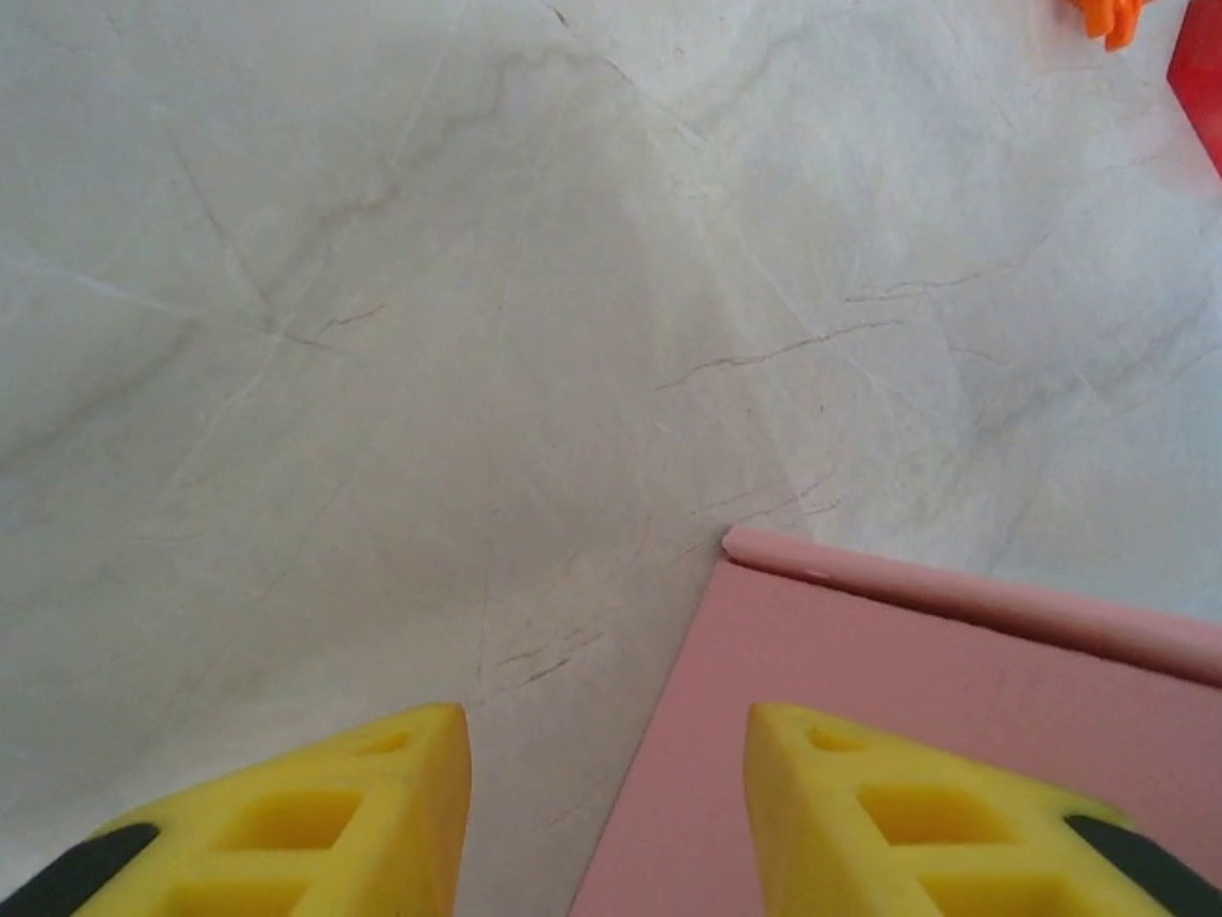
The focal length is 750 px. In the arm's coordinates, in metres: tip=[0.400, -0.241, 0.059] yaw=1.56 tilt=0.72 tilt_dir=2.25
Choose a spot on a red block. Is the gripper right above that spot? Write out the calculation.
Red block: at (1194, 75)
Where the gripper would land: (480, 673)
Error right in the picture ≈ 0.244 m
Error up in the picture ≈ 0.154 m
Picture right, in the arm's axes = (cos(yaw), sin(yaw)) = (cos(1.56), sin(1.56)) = (0.011, 1.000)
Picture up, in the arm's axes = (-sin(yaw), cos(yaw)) = (-1.000, 0.011)
Move = error right * picture right + error up * picture up = 0.244 * (0.011, 1.000) + 0.154 * (-1.000, 0.011) = (-0.151, 0.246) m
New position = tip + move = (0.400, -0.241) + (-0.151, 0.246) = (0.249, 0.005) m
Distance to move = sqrt((-0.151)^2 + 0.246^2) = 0.289 m
Lined up (within 0.02 m)? 0.289 >= 0.02, so no
